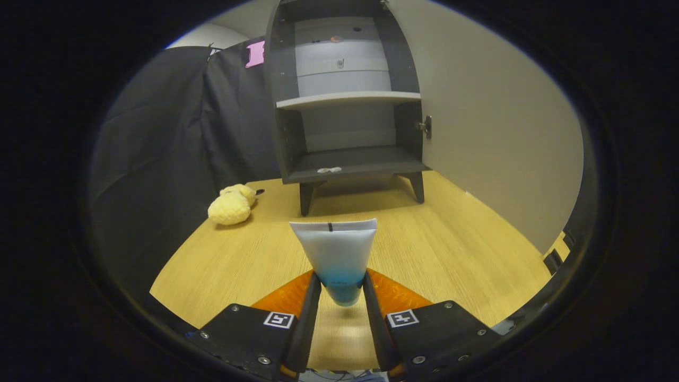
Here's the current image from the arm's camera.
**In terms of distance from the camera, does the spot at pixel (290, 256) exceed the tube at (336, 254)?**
Yes

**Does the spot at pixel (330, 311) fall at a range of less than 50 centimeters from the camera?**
Yes

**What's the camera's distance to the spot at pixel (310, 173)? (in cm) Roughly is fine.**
It's about 37 centimeters away.

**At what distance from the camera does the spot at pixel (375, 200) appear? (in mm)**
Around 466 millimeters.

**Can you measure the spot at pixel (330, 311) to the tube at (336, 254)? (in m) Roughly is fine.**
The distance is about 0.18 meters.

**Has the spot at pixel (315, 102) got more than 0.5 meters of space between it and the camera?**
No

